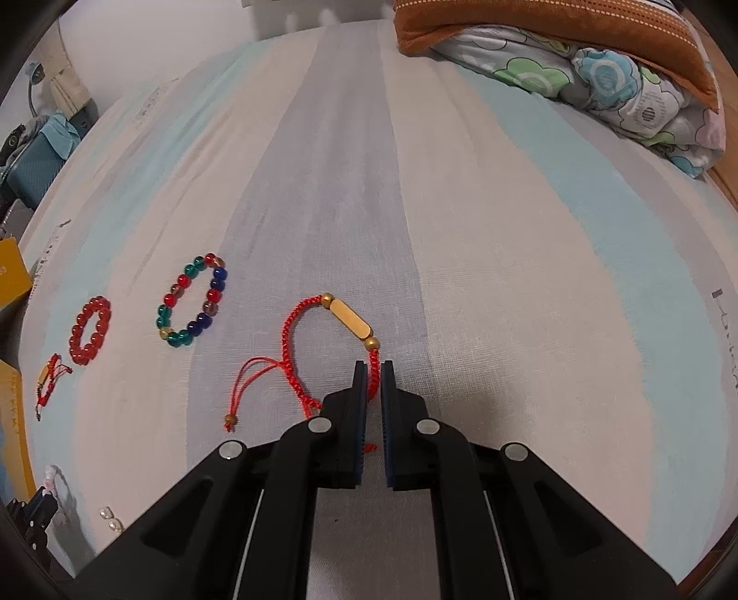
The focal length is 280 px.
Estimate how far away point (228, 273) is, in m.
0.184
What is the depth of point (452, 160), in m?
0.239
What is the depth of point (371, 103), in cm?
31.5
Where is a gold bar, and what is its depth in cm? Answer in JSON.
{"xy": [339, 307], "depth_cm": 16.3}
